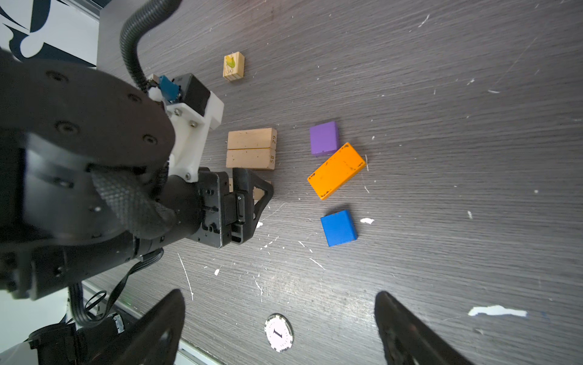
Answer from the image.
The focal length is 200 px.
**To approach the purple cube at column 324, row 137 from the side away from the small picture block at column 234, row 66, do I come in from the right or left, in the camera view?**
right

**Would the orange brick at column 337, row 170 have to move leftward in the image to sit directly above or below the small picture block at column 234, row 66?**
yes

**Cropping slivers off the image's upper edge, which object is lost sooner, the blue cube at column 339, row 227 or the purple cube at column 324, row 137?**
the purple cube

**Trimming the image upward from its lower edge, which of the blue cube at column 339, row 227 or the orange brick at column 337, row 170 is the first to be trimmed off?**
the blue cube

